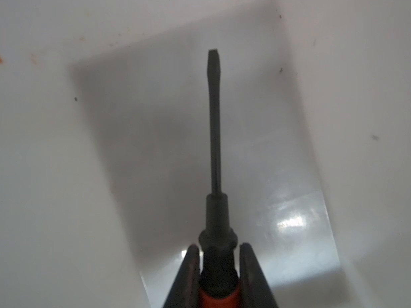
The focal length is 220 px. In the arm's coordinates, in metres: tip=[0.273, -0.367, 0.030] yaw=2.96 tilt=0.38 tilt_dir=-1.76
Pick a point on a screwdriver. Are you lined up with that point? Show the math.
Screwdriver: pixel (215, 128)
Going straight down, the gripper lands at: (217, 256)
Gap right in the picture ≈ -0.001 m
Gap up in the picture ≈ 0.051 m
Picture right, in the arm's axes = (cos(yaw), sin(yaw)) = (cos(2.96), sin(2.96)) = (-0.984, 0.181)
Picture up, in the arm's axes = (-sin(yaw), cos(yaw)) = (-0.181, -0.984)
Move = gap right × picture right + gap up × picture up = -0.001 × (-0.984, 0.181) + 0.051 × (-0.181, -0.984) = (-0.008, -0.050) m
New position = tip + move = (0.273, -0.367) + (-0.008, -0.050) = (0.265, -0.417) m
Length of the move = √((-0.008)² + (-0.050)²) = 0.051 m
Lined up (within 0.02 m)? 0.051 ≥ 0.02, so no
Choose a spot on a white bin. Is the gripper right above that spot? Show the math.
White bin: pixel (6, 135)
Going straight down, the gripper lands at: (217, 256)
Gap right in the picture ≈ -0.094 m
Gap up in the picture ≈ 0.048 m
Picture right, in the arm's axes = (cos(yaw), sin(yaw)) = (cos(2.96), sin(2.96)) = (-0.984, 0.181)
Picture up, in the arm's axes = (-sin(yaw), cos(yaw)) = (-0.181, -0.984)
Move = gap right × picture right + gap up × picture up = -0.094 × (-0.984, 0.181) + 0.048 × (-0.181, -0.984) = (0.084, -0.064) m
New position = tip + move = (0.273, -0.367) + (0.084, -0.064) = (0.357, -0.431) m
Length of the move = √(0.084² + (-0.064)²) = 0.106 m
Lined up (within 0.02 m)? 0.106 ≥ 0.02, so no
